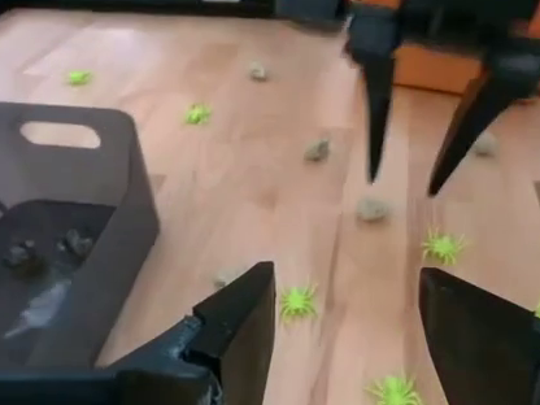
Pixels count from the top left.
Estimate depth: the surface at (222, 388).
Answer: 6.3 cm
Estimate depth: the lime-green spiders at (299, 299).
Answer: 25.3 cm
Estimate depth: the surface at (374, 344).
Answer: 23.0 cm
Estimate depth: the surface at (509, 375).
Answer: 6.1 cm
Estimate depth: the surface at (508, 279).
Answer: 24.9 cm
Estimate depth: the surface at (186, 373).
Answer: 5.3 cm
